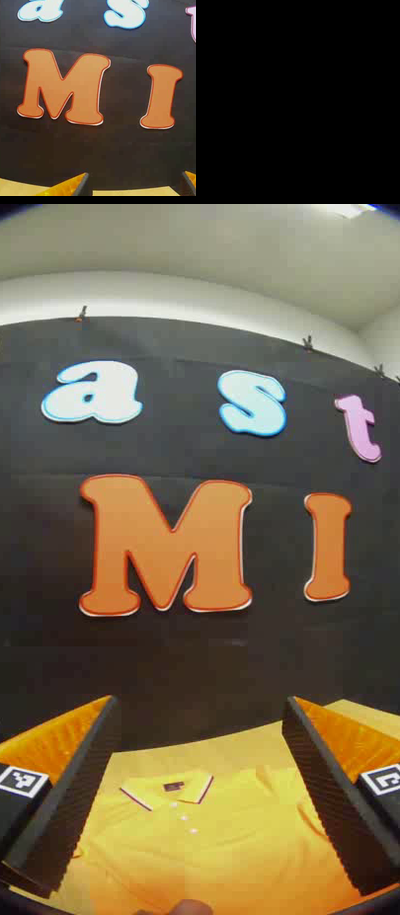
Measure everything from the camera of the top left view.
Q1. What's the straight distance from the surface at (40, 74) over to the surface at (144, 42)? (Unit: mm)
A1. It's about 448 mm.

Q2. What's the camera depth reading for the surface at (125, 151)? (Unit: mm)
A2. It's roughly 689 mm from the lens.

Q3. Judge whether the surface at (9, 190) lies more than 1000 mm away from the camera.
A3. No

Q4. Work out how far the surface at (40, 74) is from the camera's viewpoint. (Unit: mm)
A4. It's about 660 mm away.

